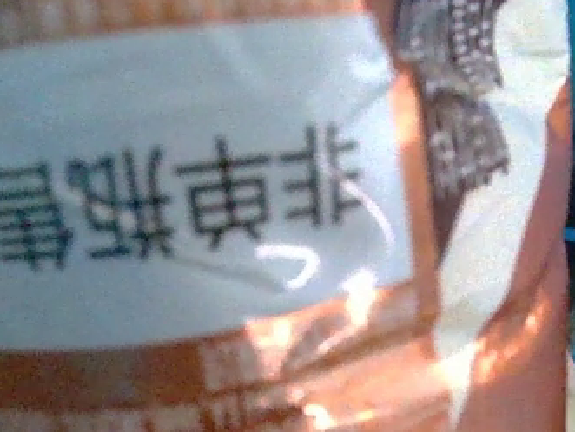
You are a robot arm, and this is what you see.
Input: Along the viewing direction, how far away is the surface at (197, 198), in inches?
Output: Roughly 1.8 inches from the viewpoint.
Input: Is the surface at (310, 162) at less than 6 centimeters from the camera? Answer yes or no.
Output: Yes.
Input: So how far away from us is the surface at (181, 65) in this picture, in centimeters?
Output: 4.5 centimeters, roughly.
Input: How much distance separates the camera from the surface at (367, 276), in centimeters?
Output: Close to 4.8 centimeters.
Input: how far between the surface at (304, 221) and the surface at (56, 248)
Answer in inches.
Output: roughly 0.7 inches
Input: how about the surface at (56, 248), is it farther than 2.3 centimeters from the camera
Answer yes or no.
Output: Yes.
